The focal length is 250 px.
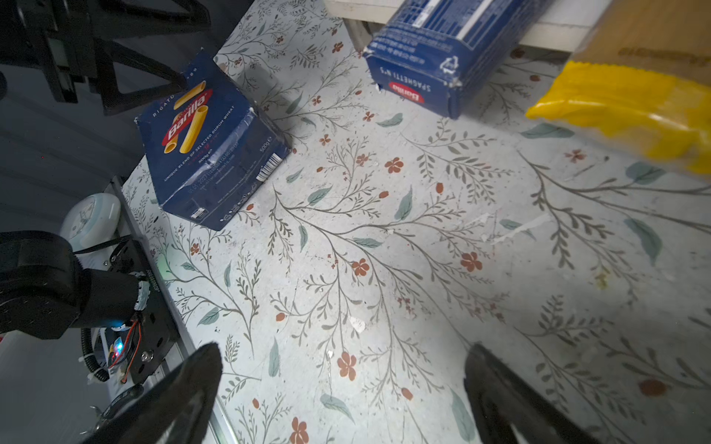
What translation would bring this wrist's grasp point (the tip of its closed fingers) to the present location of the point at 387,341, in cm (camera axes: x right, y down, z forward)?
(3.3, 3.9, 9.8)

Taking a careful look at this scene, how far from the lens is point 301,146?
30.2 cm

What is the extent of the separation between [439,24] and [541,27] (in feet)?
0.233

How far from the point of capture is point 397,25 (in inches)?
6.01

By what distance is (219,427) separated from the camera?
0.230 m

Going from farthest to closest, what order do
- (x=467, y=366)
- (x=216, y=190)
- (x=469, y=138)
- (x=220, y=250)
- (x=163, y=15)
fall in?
1. (x=220, y=250)
2. (x=216, y=190)
3. (x=469, y=138)
4. (x=163, y=15)
5. (x=467, y=366)

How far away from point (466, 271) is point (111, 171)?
0.646 meters

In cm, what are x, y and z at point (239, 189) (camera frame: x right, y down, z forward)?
(-12.2, -3.1, 28.9)

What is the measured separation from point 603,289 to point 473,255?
0.237ft

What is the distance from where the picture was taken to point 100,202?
0.422m

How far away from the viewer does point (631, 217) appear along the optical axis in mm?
157

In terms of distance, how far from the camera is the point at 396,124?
0.255 meters

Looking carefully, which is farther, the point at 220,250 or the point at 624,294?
the point at 220,250

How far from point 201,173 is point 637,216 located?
0.344 m

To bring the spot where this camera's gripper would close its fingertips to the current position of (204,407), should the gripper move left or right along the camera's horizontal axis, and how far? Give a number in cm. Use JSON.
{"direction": "left", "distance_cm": 4.9}

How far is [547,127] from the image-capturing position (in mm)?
194

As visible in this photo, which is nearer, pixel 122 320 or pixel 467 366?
pixel 467 366

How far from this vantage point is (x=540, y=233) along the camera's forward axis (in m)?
0.174

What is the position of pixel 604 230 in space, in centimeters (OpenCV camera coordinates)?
(16.8, 0.7, 16.1)

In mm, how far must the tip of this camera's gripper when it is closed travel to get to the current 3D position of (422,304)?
113

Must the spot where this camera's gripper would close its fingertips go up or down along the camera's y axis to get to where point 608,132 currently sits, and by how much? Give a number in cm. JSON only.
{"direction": "up", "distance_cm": 8.6}

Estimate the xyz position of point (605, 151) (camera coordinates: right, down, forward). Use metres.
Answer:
(0.183, -0.043, 0.174)

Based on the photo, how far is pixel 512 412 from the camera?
0.230 feet

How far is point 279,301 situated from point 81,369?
333 mm

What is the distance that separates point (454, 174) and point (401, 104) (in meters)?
0.096

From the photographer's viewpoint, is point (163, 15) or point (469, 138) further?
point (469, 138)

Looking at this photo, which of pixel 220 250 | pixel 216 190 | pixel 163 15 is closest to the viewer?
pixel 163 15
